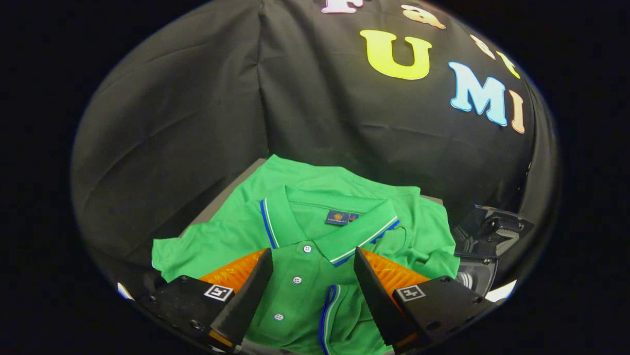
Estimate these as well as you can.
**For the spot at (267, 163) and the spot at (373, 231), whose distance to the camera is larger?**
spot at (267, 163)

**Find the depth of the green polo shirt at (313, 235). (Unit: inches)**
8.0

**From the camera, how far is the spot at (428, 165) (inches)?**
28.2

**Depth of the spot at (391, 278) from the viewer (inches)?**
3.2

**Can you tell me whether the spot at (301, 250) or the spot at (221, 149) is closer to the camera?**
spot at (301, 250)

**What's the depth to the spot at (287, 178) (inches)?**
12.1

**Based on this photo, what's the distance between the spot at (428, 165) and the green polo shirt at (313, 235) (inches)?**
31.0

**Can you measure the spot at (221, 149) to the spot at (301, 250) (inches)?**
26.3

